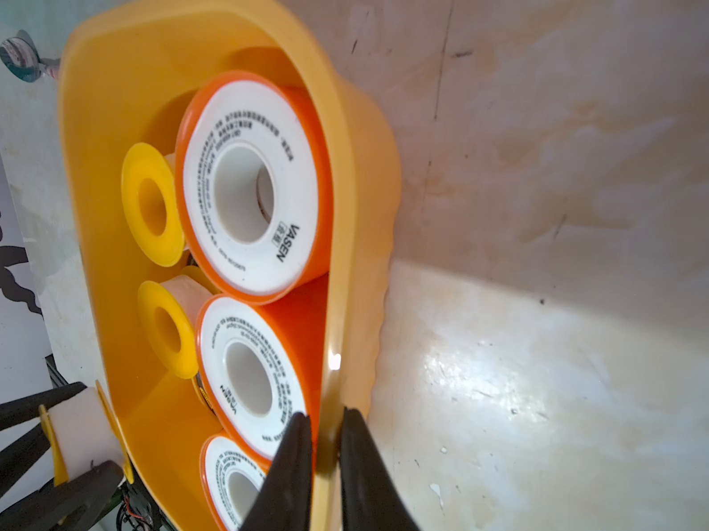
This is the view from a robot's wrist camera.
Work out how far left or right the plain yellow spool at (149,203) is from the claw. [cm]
left: 9.8
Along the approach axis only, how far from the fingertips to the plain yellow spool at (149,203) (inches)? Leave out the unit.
3.8
